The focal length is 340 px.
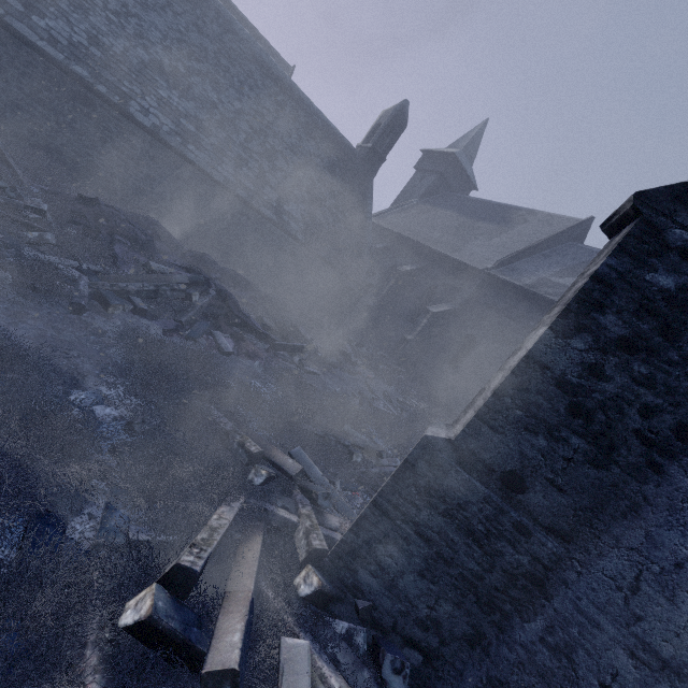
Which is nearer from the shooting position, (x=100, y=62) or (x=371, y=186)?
(x=100, y=62)

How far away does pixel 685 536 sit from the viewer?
7.68 ft

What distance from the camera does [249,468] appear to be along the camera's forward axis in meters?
4.59

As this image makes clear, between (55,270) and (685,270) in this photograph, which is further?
(55,270)

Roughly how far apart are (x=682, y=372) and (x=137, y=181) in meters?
14.8

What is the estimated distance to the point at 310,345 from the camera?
36.4 feet

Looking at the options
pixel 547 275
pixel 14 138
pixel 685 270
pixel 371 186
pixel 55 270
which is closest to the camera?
pixel 685 270

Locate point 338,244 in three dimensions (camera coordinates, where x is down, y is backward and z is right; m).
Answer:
(-4.83, -16.72, -0.29)

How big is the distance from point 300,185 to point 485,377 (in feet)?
41.3

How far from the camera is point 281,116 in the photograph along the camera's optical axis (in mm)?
16422

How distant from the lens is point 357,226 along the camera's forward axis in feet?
62.0

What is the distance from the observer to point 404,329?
20500mm

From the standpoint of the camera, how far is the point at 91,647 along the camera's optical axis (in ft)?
6.77

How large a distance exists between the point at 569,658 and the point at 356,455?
3.99m

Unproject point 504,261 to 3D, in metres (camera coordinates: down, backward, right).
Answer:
(-4.34, -18.17, 8.49)

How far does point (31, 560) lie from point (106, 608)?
584 mm

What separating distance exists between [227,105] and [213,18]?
456 centimetres

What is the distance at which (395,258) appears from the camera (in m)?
23.8

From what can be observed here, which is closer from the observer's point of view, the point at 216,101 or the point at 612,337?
the point at 612,337

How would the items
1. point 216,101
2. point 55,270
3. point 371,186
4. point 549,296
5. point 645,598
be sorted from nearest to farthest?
1. point 645,598
2. point 55,270
3. point 216,101
4. point 549,296
5. point 371,186

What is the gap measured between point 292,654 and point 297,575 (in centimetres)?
85

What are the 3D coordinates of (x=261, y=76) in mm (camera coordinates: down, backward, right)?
(-12619, -16250, -3885)

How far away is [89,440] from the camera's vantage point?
3.31 metres
